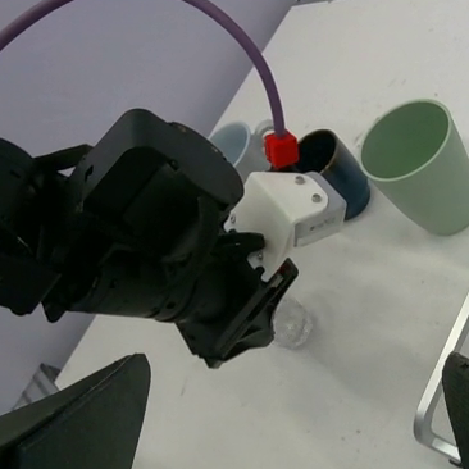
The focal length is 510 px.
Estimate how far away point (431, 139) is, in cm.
42.3
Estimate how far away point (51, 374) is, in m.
0.756
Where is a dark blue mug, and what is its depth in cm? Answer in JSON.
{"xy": [322, 153], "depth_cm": 50.9}
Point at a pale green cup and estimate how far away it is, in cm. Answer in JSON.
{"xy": [413, 154], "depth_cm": 44.0}
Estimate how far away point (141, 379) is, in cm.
14.3
